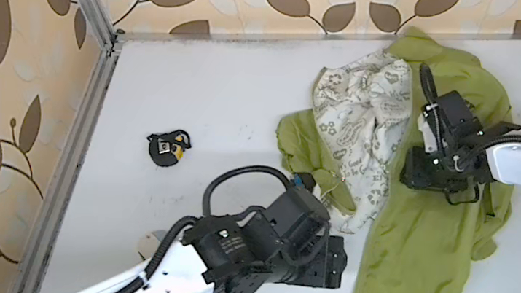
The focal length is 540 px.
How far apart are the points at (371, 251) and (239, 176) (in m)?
0.295
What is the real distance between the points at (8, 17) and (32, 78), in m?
0.123
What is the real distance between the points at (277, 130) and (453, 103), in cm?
38.6
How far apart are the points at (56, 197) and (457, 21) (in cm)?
91.6
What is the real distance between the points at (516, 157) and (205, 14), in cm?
80.5
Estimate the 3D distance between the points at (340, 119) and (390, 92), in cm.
11.6
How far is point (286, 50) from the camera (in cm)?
120.6
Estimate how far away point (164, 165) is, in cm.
101.4
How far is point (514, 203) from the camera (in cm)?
96.3
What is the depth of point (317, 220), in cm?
61.1
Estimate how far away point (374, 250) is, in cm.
91.1
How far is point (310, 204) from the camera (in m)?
0.594
